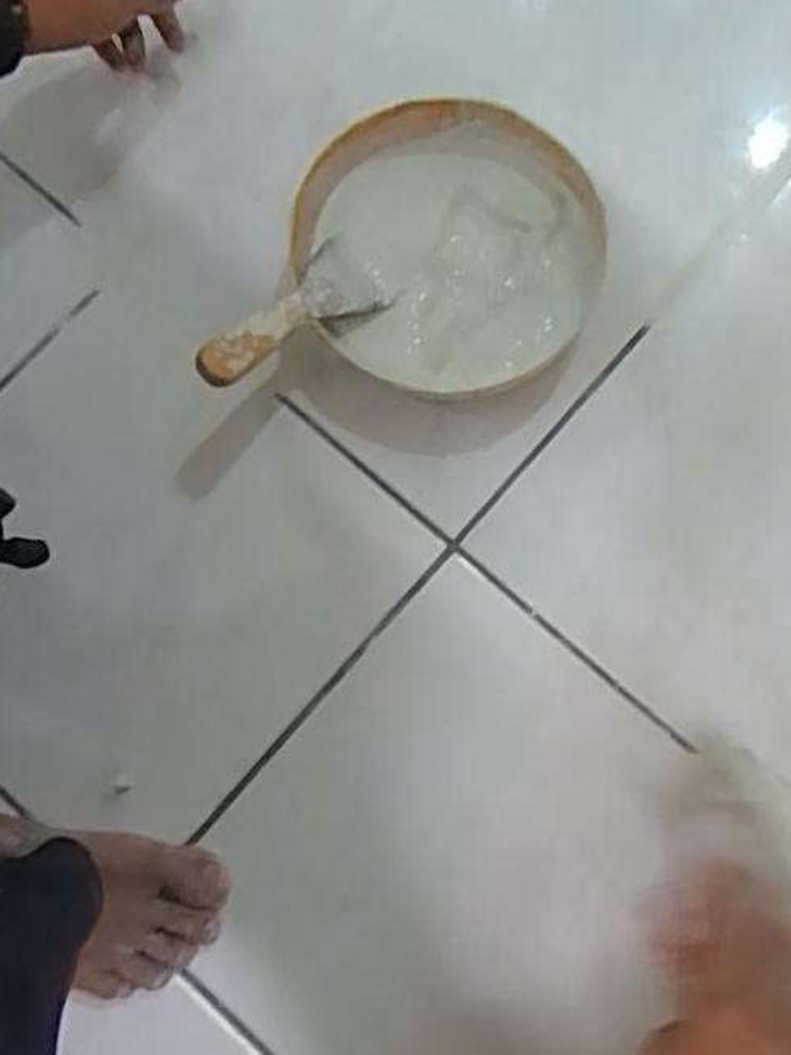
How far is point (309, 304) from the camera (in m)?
0.555
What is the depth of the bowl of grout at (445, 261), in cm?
61.1
